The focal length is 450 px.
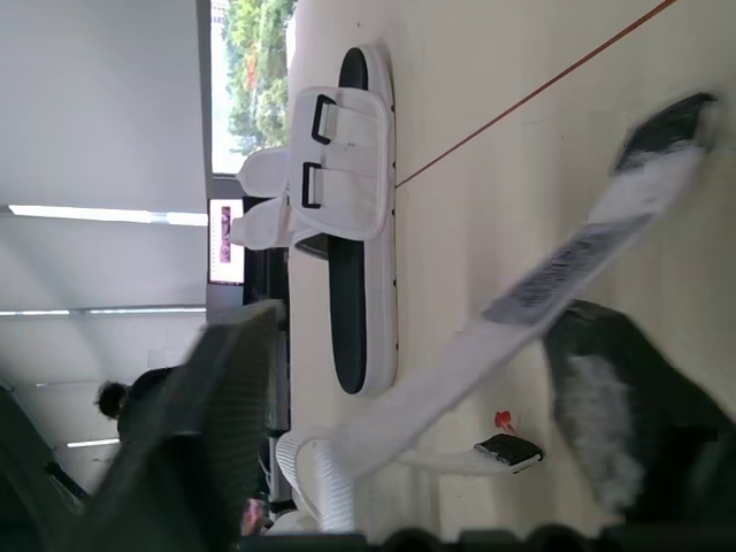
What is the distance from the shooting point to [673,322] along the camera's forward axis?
0.366ft

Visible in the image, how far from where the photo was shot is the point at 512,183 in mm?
178

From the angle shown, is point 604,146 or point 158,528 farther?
point 604,146

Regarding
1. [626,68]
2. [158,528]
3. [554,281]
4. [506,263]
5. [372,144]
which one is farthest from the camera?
[372,144]

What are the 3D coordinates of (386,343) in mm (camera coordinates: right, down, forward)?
(14, 43, 299)

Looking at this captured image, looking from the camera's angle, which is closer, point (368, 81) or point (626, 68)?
point (626, 68)

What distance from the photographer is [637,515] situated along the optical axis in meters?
0.069

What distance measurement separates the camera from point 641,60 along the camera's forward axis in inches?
4.75

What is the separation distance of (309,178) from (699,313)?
251 mm

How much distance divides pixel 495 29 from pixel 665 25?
3.53 inches

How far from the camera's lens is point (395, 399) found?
9.5 centimetres

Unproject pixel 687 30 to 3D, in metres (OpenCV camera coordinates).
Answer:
(0.079, -0.061, 0.108)

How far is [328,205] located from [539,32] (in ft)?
0.579

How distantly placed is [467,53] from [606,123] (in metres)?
0.104

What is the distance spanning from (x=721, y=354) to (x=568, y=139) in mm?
80

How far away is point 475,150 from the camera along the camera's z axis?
20.4 centimetres

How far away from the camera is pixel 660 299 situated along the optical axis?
115 millimetres

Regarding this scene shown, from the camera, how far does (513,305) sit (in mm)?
98

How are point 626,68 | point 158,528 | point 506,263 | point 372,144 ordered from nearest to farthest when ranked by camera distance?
point 158,528, point 626,68, point 506,263, point 372,144

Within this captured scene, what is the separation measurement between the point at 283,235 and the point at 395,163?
14.0 centimetres

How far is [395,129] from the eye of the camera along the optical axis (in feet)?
0.995

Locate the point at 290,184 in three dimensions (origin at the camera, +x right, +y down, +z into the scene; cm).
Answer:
(-5.3, -6.7, 32.1)

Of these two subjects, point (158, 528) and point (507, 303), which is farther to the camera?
point (507, 303)
